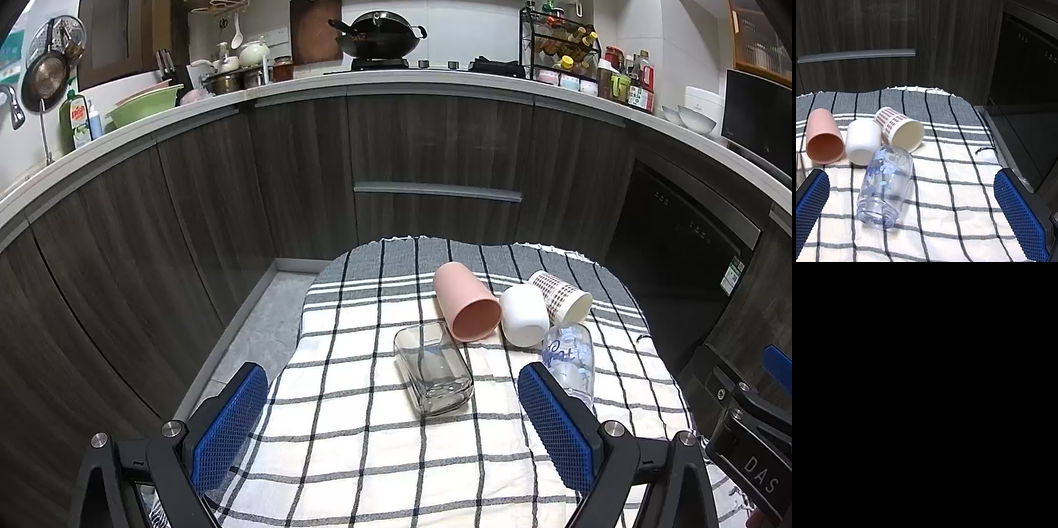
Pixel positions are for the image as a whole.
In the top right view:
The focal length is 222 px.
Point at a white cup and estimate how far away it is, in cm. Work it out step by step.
Location: (863, 142)
Edges: (859, 165), (867, 118)
Size in the image = sqrt((867 - 859)^2 + (165 - 118)^2) = 48 px
Physical size ≈ 8.8 cm
Depth = focal length * physical size / size in the image = 222 * 8.8 / 48 = 40.7 cm
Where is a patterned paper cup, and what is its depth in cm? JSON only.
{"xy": [899, 128], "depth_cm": 38.8}
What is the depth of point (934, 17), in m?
0.935
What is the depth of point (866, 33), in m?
0.953
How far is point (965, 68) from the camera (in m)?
1.096
